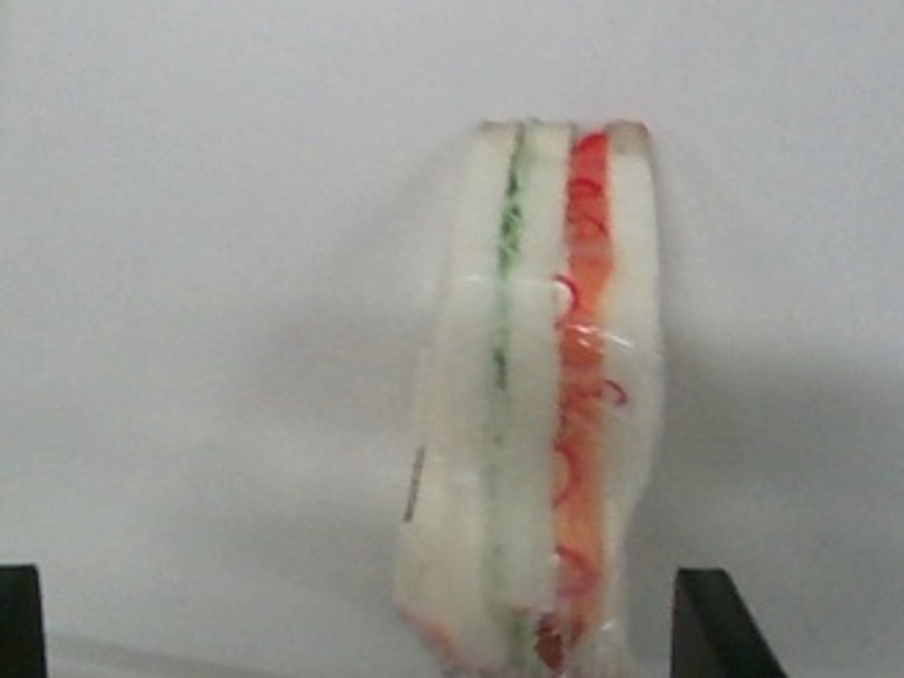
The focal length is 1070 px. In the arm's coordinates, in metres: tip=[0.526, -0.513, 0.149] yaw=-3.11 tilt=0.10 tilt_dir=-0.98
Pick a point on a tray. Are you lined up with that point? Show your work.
Tray: pixel (163, 117)
Where the gripper would land: (412, 431)
Error right in the picture: about -0.075 m
Error up in the picture: about 0.076 m
Picture right, in the arm's axes = (cos(yaw), sin(yaw)) = (cos(-3.11), sin(-3.11)) = (-1.000, -0.032)
Picture up, in the arm's axes = (-sin(yaw), cos(yaw)) = (0.032, -1.000)
Move = error right * picture right + error up * picture up = -0.075 * (-1.000, -0.032) + 0.076 * (0.032, -1.000) = (0.077, -0.074) m
Goal = tip + move = (0.526, -0.513) + (0.077, -0.074) = (0.603, -0.587) m
Length of the move = sqrt(0.077^2 + (-0.074)^2) = 0.107 m
Lined up (within 0.02 m)? 0.107 >= 0.02, so no
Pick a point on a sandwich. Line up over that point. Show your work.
Sandwich: pixel (536, 395)
Where the gripper would land: (412, 431)
Error right in the picture: about 0.028 m
Error up in the picture: about 0.010 m
Picture right, in the arm's axes = (cos(yaw), sin(yaw)) = (cos(-3.11), sin(-3.11)) = (-1.000, -0.032)
Picture up, in the arm's axes = (-sin(yaw), cos(yaw)) = (0.032, -1.000)
Move = error right * picture right + error up * picture up = 0.028 * (-1.000, -0.032) + 0.010 * (0.032, -1.000) = (-0.028, -0.011) m
Goal = tip + move = (0.526, -0.513) + (-0.028, -0.011) = (0.498, -0.524) m
Length of the move = sqrt((-0.028)^2 + (-0.011)^2) = 0.030 m
Lined up before moving (within 0.02 m)? 0.030 >= 0.02, so no
